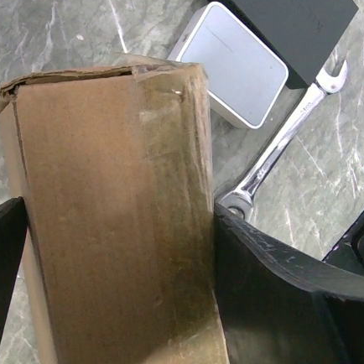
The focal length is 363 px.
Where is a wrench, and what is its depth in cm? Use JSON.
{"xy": [280, 142], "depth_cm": 36.4}
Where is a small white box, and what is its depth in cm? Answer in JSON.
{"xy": [233, 65], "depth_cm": 31.2}
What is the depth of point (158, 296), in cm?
11.8
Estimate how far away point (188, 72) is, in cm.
11.5
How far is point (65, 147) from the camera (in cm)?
10.7
